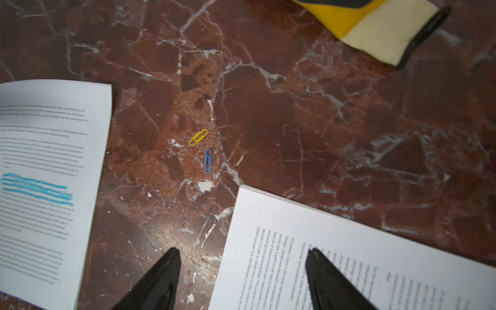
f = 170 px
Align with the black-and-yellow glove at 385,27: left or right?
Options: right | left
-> right
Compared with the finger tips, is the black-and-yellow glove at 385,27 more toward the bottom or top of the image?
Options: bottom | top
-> top
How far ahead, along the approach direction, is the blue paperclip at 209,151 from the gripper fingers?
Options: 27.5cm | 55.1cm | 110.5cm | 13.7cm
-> 13.7cm
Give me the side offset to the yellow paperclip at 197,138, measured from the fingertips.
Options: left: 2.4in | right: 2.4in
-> left: 2.4in
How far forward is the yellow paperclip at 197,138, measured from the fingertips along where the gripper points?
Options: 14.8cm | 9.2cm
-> 14.8cm
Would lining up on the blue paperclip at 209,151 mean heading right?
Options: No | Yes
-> No
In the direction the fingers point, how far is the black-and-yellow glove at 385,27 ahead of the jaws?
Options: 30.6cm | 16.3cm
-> 16.3cm
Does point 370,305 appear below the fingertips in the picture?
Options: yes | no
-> yes
